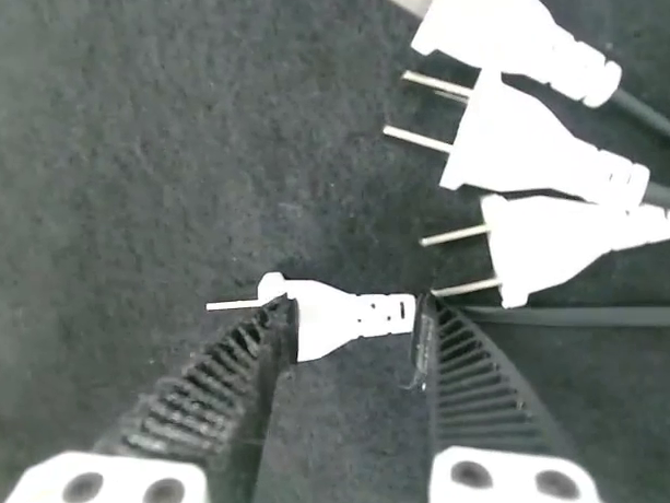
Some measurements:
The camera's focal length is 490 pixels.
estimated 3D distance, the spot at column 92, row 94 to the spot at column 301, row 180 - 0.062 metres
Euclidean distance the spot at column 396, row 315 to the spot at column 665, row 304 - 0.059 metres
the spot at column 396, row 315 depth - 0.125 metres
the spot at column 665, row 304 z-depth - 0.109 metres
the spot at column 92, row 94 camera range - 0.132 metres
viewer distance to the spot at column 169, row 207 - 0.135 metres
